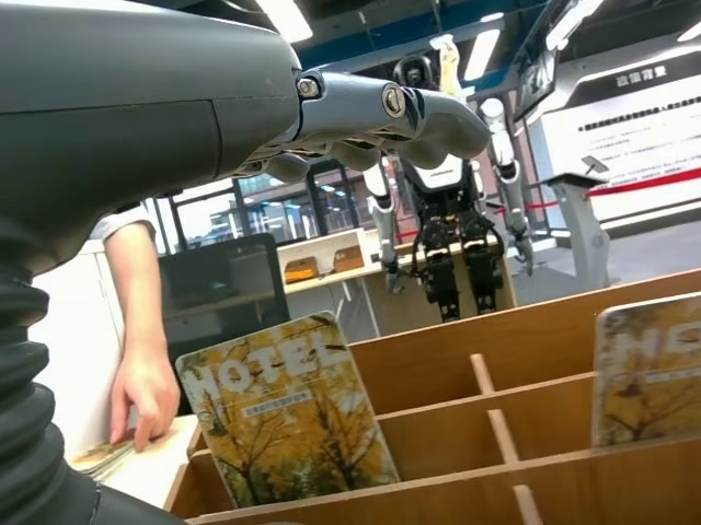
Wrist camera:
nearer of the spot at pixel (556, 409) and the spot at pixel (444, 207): spot at pixel (556, 409)
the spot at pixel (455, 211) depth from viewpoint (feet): 6.8
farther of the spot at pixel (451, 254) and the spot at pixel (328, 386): spot at pixel (451, 254)
